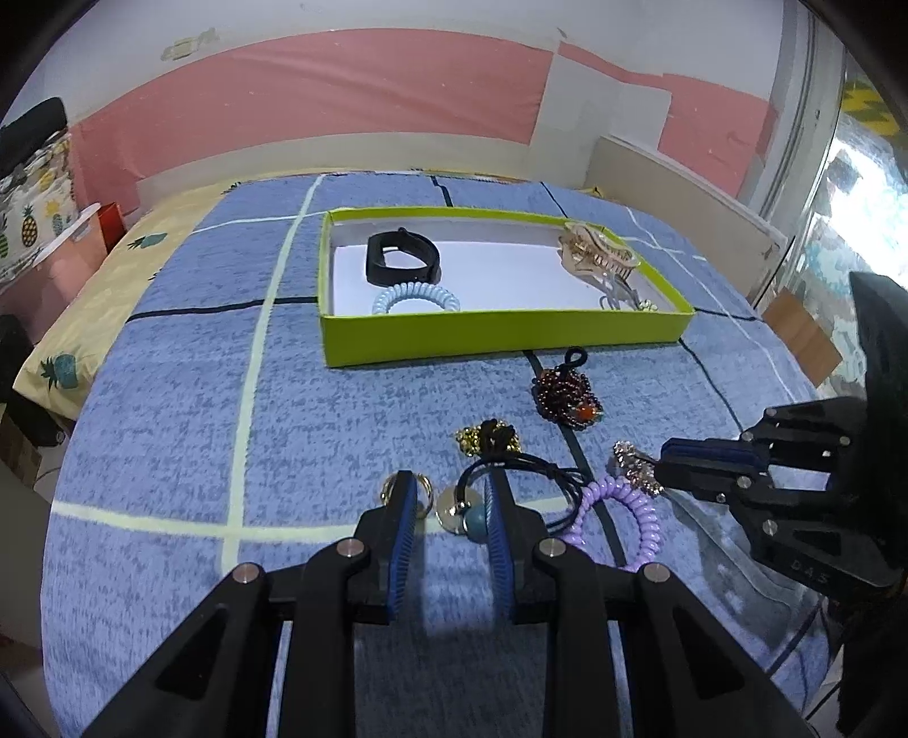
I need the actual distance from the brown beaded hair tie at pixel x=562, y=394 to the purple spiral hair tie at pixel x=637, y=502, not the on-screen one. 6.7 cm
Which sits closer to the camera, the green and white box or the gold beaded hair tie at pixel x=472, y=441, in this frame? The gold beaded hair tie
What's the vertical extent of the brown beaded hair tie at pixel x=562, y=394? 1.8 cm
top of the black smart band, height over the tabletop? 1.8 cm
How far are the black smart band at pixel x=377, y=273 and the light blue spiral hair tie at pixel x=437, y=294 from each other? 4.4 cm
